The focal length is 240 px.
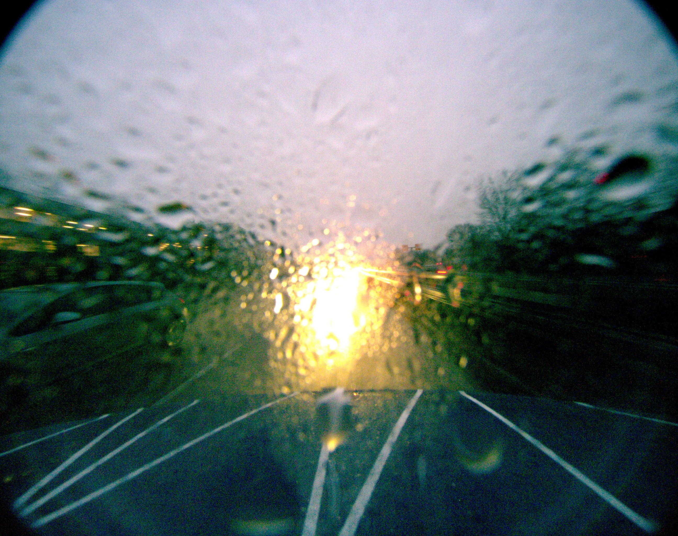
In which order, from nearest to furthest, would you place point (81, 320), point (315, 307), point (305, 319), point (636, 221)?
point (81, 320), point (305, 319), point (315, 307), point (636, 221)

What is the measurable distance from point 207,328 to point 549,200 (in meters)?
34.2

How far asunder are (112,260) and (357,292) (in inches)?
890

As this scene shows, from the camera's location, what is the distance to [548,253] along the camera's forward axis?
28.8m

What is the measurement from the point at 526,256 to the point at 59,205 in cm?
4535

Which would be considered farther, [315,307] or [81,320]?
[315,307]

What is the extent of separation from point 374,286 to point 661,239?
793 inches

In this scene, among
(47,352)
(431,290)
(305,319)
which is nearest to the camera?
(47,352)

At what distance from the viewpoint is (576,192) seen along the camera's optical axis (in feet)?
76.6

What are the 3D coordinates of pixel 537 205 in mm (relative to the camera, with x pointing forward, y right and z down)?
(25552, 21204, -6991)

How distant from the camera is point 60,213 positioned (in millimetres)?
17427

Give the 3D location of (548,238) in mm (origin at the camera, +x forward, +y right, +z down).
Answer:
(28963, 25268, -3852)

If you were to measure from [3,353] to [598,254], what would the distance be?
32.8 metres

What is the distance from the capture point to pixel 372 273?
32.5 m

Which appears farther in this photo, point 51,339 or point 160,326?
point 160,326

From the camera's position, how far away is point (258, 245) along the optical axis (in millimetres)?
63693

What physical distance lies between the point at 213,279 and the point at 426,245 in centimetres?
5722

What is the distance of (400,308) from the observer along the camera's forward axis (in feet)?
29.5

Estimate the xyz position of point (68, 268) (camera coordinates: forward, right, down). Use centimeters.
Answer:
(1755, -2005, -18)

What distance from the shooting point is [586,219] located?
81.0ft

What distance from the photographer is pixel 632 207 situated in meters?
20.7

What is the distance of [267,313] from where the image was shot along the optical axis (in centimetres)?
950

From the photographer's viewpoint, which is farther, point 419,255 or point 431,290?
point 419,255
